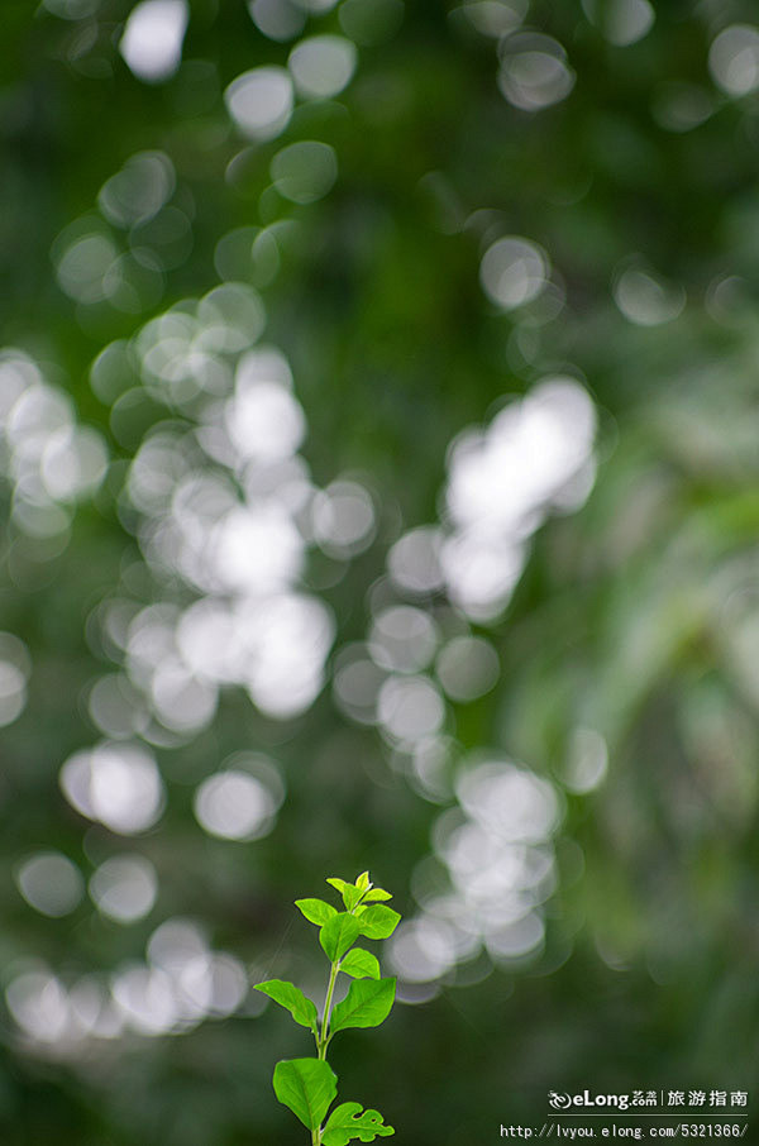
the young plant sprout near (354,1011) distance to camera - 78 centimetres
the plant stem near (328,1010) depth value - 79 centimetres
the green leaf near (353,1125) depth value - 80 centimetres
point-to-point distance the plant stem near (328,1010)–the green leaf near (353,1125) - 6 centimetres
